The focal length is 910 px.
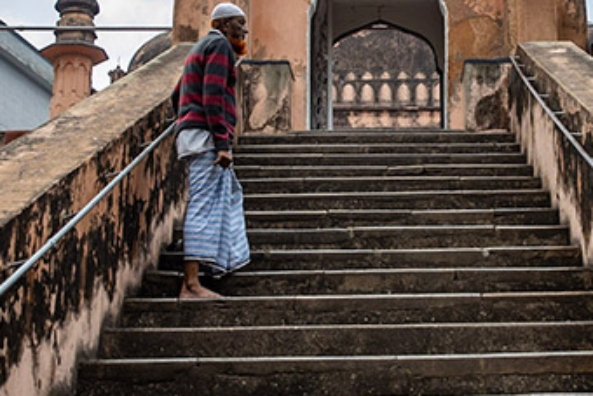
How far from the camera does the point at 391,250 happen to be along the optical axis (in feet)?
17.4

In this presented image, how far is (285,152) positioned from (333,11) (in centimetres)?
813

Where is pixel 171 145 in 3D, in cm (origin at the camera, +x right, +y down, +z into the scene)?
(-80, -34, 604)

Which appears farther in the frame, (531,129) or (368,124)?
(368,124)

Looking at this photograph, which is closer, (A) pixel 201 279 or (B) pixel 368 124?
(A) pixel 201 279

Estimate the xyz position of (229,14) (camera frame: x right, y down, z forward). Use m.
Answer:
(-0.39, -1.08, 5.38)

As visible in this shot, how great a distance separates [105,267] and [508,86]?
485cm

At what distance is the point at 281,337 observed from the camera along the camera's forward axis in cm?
445

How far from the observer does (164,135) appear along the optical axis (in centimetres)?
564

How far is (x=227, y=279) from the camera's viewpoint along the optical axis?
16.9 ft

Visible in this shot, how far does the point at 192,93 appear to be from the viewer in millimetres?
5238

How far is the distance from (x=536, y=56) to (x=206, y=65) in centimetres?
319

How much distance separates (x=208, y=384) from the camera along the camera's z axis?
4218 millimetres

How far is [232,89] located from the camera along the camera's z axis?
17.7 ft

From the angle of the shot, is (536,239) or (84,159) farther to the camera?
(536,239)

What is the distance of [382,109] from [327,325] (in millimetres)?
21320

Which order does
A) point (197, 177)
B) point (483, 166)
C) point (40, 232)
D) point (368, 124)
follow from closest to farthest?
point (40, 232)
point (197, 177)
point (483, 166)
point (368, 124)

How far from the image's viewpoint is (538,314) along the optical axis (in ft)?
15.1

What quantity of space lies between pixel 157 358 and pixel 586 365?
199 cm

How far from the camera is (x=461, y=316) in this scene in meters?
4.62

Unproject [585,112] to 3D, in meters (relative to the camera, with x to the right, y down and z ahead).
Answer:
(1.73, -0.51, 5.30)

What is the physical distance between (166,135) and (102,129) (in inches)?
22.7

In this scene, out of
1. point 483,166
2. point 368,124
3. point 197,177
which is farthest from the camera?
point 368,124
